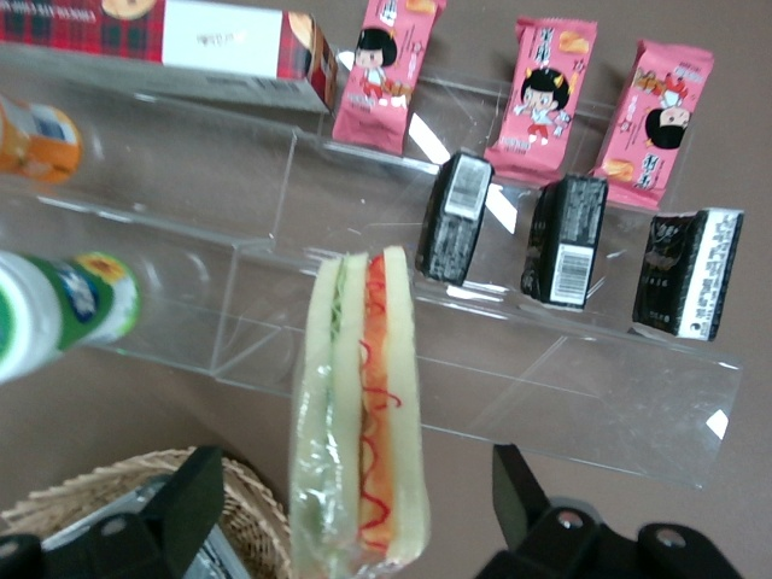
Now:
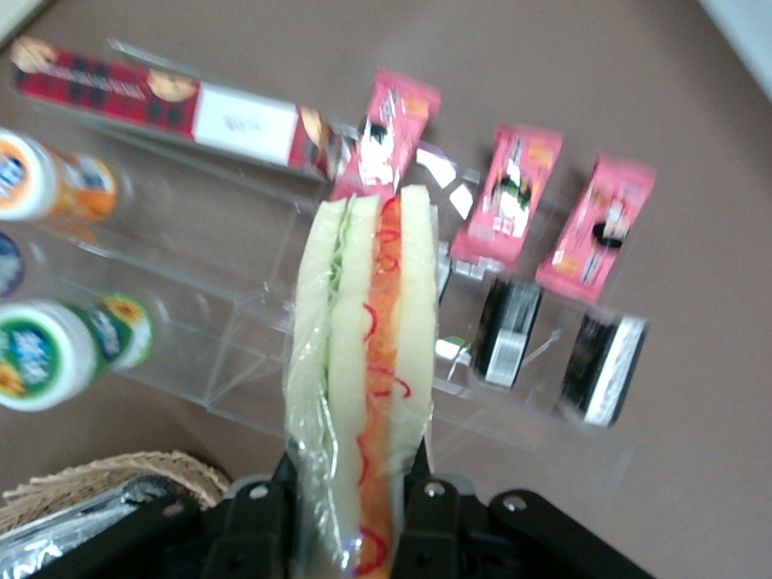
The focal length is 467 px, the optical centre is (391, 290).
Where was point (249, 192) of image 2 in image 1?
[238, 142]
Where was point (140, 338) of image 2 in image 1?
[124, 298]
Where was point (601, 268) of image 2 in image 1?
[661, 167]
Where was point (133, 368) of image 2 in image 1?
[120, 339]
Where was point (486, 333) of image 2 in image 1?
[544, 245]
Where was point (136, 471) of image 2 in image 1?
[151, 472]
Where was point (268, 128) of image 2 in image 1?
[250, 37]
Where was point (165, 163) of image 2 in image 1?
[140, 121]
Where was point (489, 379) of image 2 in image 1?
[555, 298]
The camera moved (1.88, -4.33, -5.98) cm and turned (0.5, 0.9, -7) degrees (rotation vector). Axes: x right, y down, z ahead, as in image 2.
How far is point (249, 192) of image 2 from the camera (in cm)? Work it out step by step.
Match in image 1: (238, 142)
Lens distortion: small
Without the rotation = (238, 142) rotated by (-0.5, -0.9, 7) degrees = (249, 128)
Shift in y = 128 - 192 = -64 px
Pixels from centre = 128 - 290 = -162 px
Depth = (focal length × move down - pixels from centre × move ahead) / shift = (467 × (-4.33) - (-162) × (-5.98)) / (-64) = (-2022.11 - 968.76) / (-64) = -2990.87 / (-64) = 46.7 cm
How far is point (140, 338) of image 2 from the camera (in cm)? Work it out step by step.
Match in image 1: (124, 298)
Lens distortion: small
Without the rotation = (124, 298) rotated by (-0.5, -0.9, 7) degrees = (115, 269)
Shift in y = 269 - 338 = -69 px
Pixels from centre = 269 - 290 = -21 px
Depth = (focal length × move down - pixels from centre × move ahead) / shift = (467 × (-4.33) - (-21) × (-5.98)) / (-69) = (-2022.11 - 125.58) / (-69) = -2147.69 / (-69) = 31.1 cm
